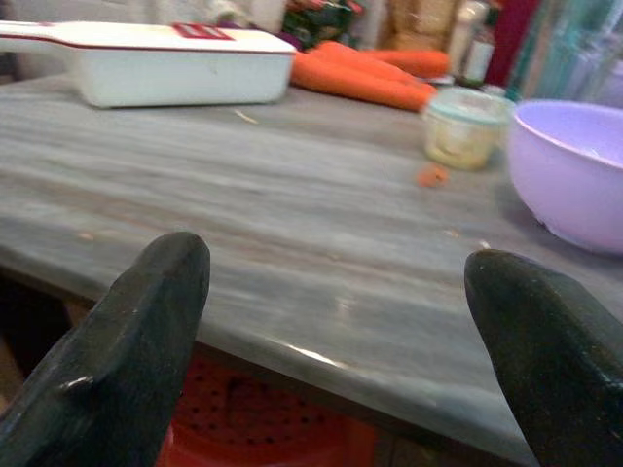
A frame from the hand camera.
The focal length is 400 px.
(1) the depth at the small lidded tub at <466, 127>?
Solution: It's roughly 31.4 cm from the lens.
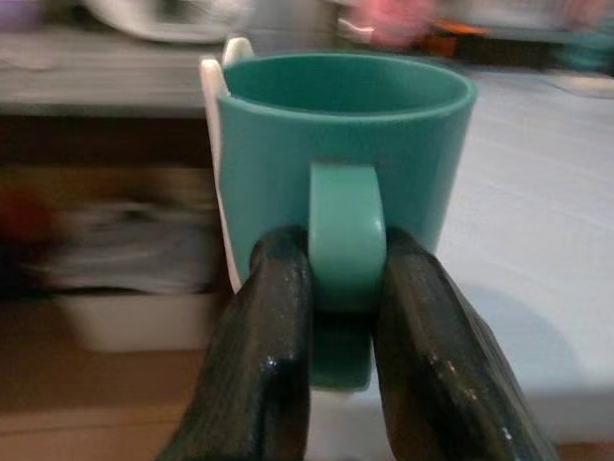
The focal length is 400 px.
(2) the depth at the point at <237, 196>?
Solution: It's roughly 10.9 cm from the lens.
